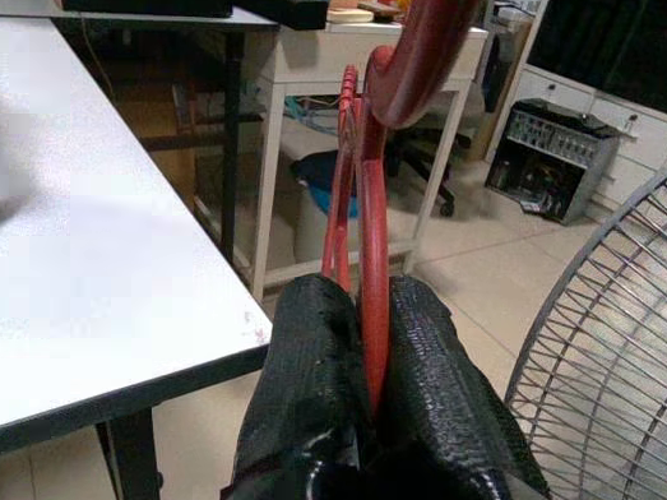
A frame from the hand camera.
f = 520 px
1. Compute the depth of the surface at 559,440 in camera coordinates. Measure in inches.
approx. 9.9 in
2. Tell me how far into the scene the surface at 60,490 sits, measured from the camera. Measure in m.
approx. 0.910 m
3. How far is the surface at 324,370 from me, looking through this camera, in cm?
approx. 6.2 cm
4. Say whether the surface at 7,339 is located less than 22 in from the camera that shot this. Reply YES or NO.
YES
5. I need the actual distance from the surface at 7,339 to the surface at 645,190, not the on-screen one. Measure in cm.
approx. 29.7 cm
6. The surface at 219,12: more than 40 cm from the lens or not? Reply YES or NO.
YES
